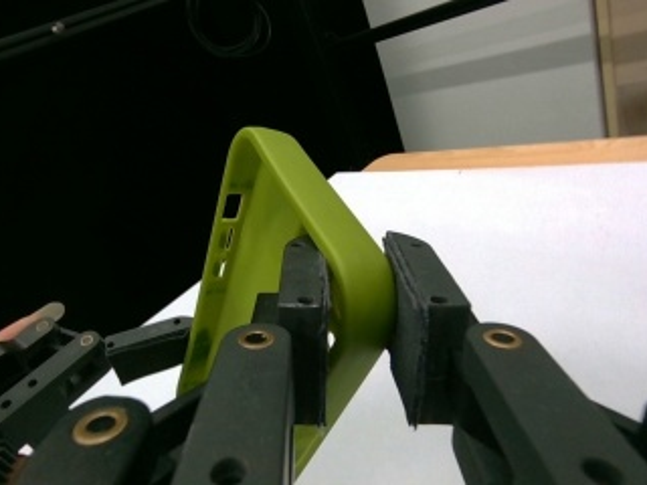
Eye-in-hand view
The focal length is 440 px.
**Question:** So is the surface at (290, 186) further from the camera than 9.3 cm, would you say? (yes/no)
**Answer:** Yes

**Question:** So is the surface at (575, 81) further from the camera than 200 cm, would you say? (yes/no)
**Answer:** No

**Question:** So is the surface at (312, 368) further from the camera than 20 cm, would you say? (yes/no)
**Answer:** No

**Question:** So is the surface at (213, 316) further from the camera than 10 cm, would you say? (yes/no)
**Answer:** Yes

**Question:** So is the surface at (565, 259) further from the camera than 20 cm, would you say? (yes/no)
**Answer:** Yes

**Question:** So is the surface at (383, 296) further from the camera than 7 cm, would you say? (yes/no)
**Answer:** Yes

